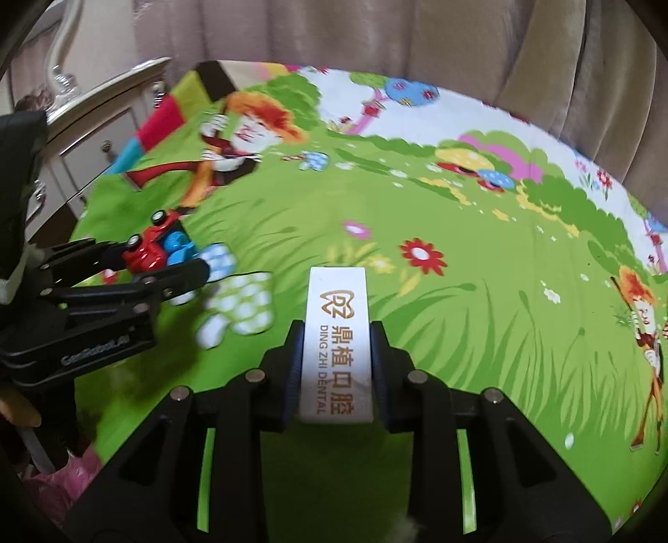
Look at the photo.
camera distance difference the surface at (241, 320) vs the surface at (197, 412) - 3.7 in
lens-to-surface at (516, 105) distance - 11.7 in
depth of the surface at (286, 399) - 2.7 in
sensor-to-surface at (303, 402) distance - 3.5 in
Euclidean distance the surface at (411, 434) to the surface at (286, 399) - 3.3 in
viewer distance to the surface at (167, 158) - 9.7 in
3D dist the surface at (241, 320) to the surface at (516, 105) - 19.6 in
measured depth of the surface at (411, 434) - 4.3 in
